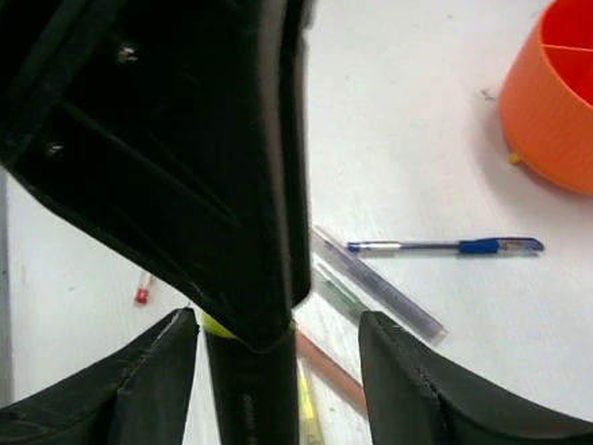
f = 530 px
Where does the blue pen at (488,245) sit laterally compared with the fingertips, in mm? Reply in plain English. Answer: To line the gripper up with the blue pen at (488,245), it needs to move 157 mm to the right.
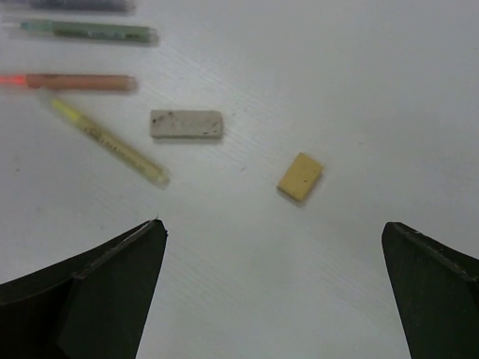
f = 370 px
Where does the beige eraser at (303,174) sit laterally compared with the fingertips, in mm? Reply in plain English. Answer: To line the gripper up with the beige eraser at (303,174), it needs to move 23 mm to the right.
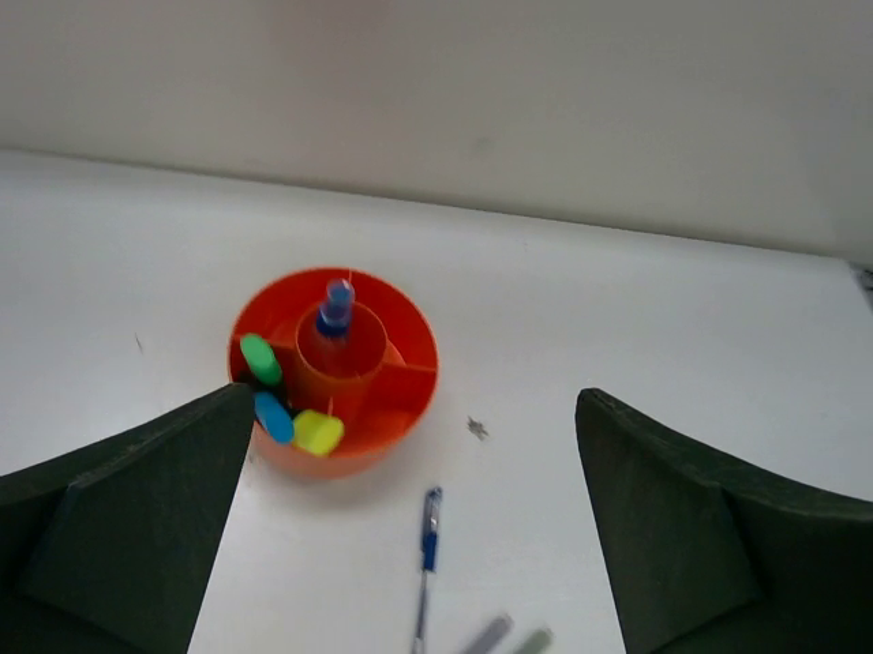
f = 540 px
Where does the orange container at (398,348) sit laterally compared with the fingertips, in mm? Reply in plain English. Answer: To line the gripper up with the orange container at (398,348), it needs to move 21 mm to the left.
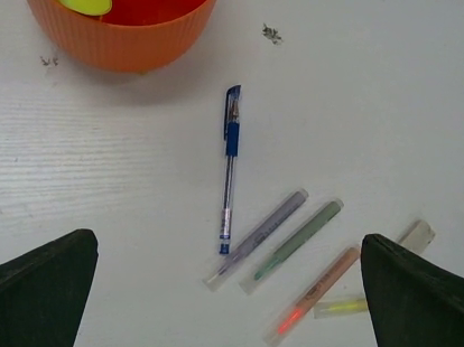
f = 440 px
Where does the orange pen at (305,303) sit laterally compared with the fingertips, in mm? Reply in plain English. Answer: To line the gripper up with the orange pen at (305,303), it needs to move 59 mm to the right.
